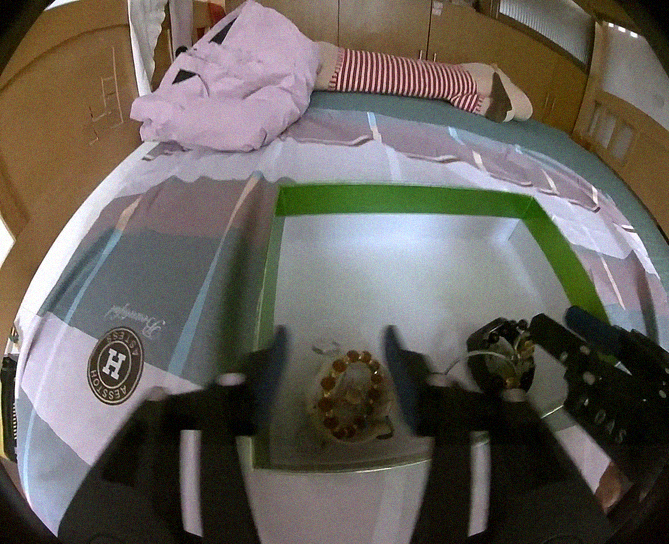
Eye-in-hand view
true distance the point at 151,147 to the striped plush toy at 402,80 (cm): 79.5
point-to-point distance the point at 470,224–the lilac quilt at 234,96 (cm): 48.5
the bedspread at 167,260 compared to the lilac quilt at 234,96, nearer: bedspread
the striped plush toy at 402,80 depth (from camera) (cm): 69.1
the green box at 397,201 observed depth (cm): 22.7
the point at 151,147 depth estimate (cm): 45.9
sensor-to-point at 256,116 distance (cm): 38.2
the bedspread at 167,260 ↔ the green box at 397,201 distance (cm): 25.3
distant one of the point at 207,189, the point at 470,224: point at 207,189
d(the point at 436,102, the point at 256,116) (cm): 68.0
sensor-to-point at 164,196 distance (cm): 31.7
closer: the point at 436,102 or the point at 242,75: point at 242,75
